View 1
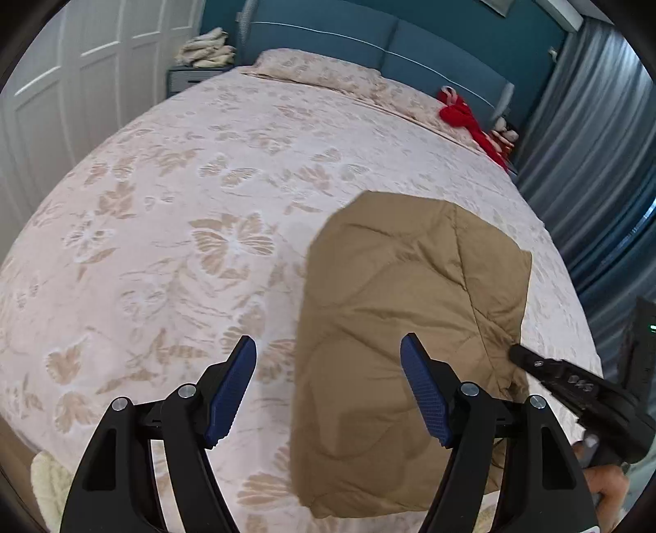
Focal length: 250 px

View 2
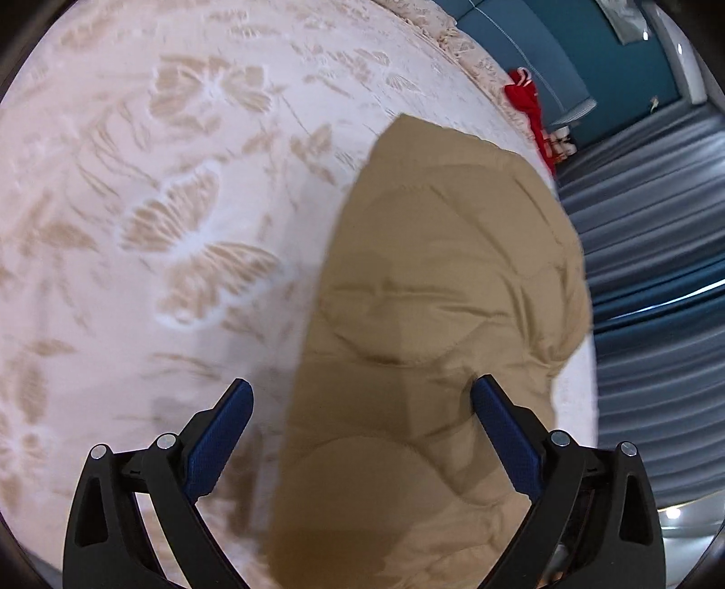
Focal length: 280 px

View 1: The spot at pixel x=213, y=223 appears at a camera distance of 14.4 inches.
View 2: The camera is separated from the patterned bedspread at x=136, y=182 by 4.7 inches.
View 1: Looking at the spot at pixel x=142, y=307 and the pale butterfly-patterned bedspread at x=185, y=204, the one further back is the pale butterfly-patterned bedspread at x=185, y=204.
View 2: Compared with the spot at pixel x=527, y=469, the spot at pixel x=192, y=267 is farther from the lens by 2.9 inches.
